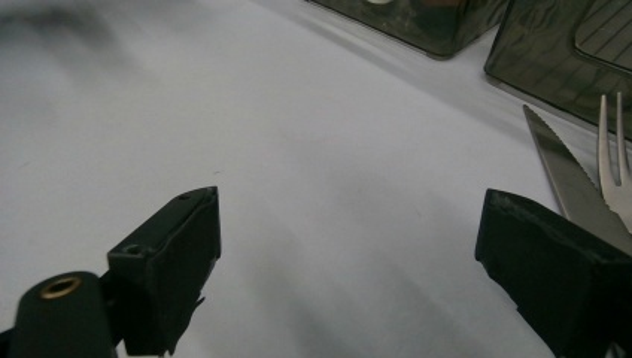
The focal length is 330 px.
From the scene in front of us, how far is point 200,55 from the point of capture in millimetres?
234

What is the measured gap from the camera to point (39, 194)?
0.544 ft

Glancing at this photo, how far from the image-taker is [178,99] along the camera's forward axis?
205mm

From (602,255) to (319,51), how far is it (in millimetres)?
201

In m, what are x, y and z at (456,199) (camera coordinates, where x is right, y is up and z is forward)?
(0.063, -0.009, 0.144)

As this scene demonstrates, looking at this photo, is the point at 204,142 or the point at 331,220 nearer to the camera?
the point at 331,220

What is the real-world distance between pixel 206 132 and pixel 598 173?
194mm

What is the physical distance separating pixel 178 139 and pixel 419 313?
0.150 m

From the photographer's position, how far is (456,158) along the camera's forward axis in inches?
6.22

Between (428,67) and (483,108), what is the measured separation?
1.80 inches

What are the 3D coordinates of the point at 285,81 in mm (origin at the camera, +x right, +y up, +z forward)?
(-19, 62, 207)

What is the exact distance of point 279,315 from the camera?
12.0cm

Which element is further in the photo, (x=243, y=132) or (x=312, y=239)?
(x=243, y=132)

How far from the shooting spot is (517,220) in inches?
3.03

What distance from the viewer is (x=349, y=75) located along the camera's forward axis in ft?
0.674

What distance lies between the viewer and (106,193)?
0.163m

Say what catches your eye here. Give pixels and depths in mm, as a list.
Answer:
- fork [619, 197]: 135 mm
- knife [562, 175]: 146 mm

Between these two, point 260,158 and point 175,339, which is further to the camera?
point 260,158
